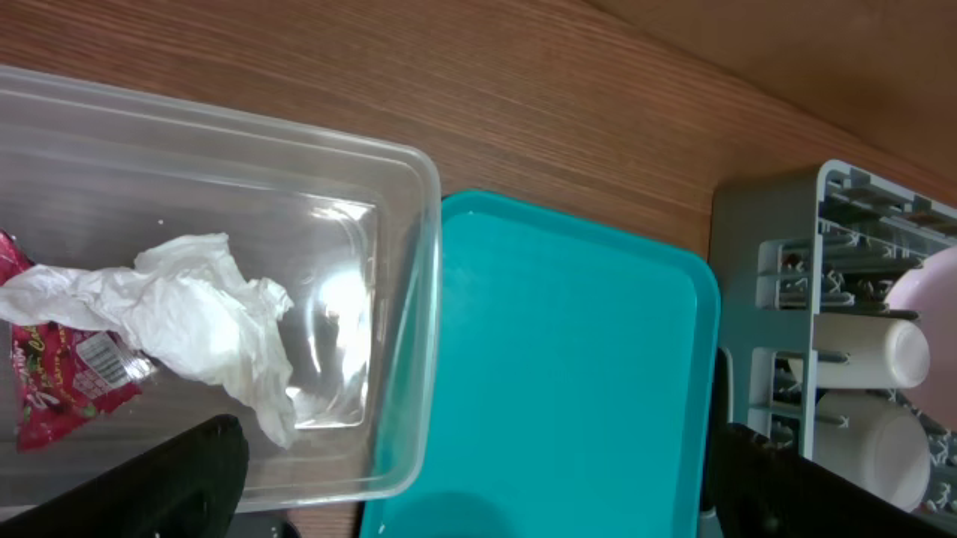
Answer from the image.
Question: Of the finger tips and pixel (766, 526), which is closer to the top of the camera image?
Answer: The finger tips.

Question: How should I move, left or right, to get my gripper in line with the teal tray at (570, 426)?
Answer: Right.

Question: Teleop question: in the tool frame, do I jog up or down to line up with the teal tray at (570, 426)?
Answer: Down.

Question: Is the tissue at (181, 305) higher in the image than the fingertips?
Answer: Yes.

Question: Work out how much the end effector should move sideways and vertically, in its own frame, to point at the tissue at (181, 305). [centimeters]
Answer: Left 15.9 cm / down 5.8 cm.

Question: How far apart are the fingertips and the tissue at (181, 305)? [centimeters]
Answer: About 22.7 cm.

